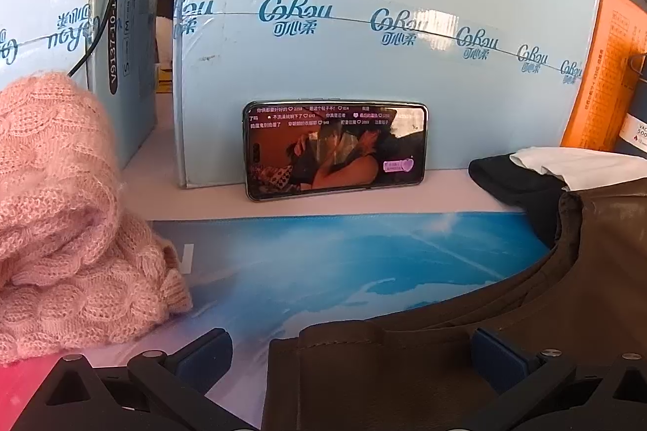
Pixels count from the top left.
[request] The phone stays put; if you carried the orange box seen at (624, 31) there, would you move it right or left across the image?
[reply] Left
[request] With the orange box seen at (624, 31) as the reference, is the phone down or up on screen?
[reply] Down
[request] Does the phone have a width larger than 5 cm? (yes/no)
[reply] Yes
